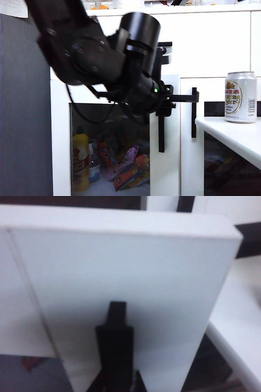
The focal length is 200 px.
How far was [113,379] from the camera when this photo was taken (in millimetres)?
77

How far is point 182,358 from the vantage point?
0.09 metres

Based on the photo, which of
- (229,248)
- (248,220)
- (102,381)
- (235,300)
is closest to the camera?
(229,248)

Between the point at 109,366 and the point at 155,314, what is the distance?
2.5 centimetres

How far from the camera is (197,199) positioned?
0.710 ft

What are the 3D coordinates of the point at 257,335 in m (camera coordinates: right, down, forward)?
(0.099, 0.033, 0.154)

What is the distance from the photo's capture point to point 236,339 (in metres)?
0.15

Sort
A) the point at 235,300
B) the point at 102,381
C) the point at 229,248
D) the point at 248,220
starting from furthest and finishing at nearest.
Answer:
the point at 248,220 > the point at 235,300 > the point at 102,381 > the point at 229,248

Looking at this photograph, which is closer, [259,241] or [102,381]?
[102,381]

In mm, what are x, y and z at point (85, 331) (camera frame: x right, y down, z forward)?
(-17, 14, 76)

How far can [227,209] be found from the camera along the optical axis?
23.9cm

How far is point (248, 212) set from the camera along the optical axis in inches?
9.99

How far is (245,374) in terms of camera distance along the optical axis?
134mm

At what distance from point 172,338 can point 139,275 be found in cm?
3.4

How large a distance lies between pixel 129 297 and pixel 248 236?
269 millimetres

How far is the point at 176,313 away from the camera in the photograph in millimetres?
70

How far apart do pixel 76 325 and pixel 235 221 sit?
261 millimetres

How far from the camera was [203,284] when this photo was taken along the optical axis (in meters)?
0.06

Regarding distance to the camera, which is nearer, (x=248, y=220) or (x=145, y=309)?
(x=145, y=309)

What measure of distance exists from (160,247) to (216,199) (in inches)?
8.48

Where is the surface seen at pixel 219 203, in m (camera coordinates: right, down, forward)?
(0.103, -0.104, 0.230)

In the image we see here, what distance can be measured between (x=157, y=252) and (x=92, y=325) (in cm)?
3.6

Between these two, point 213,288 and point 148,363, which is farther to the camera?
point 148,363
